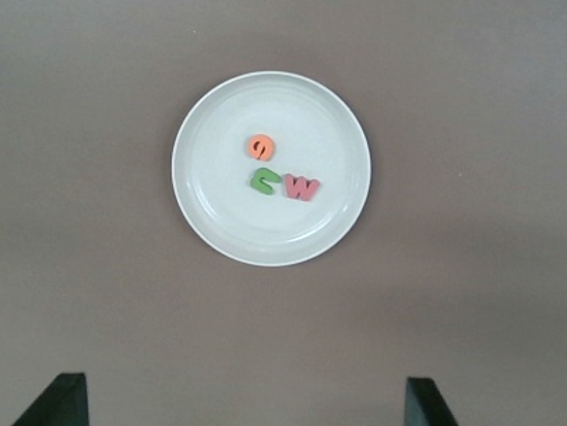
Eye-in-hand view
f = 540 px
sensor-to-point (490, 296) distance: 595 mm.
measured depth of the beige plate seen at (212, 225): 570 mm.
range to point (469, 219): 573 mm.
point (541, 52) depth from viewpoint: 526 mm.
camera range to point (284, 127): 547 mm.
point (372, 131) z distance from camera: 552 mm.
